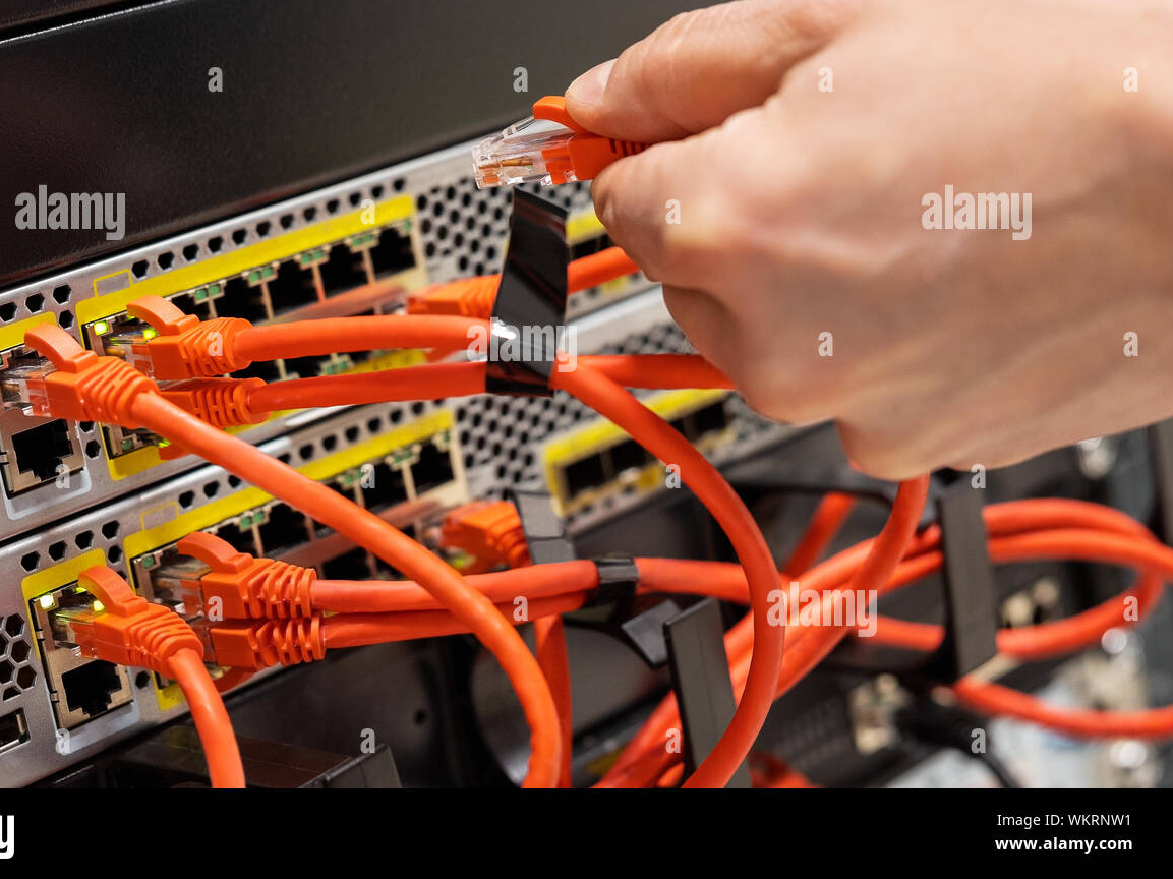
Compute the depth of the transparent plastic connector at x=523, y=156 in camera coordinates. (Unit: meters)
0.337 meters
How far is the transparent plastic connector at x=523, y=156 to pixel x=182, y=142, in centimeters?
6.6 centimeters
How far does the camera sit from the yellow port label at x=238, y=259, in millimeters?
368 millimeters
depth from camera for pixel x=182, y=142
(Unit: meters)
0.356 meters
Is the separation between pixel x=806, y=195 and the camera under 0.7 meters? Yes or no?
yes
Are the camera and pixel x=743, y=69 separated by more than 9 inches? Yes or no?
yes
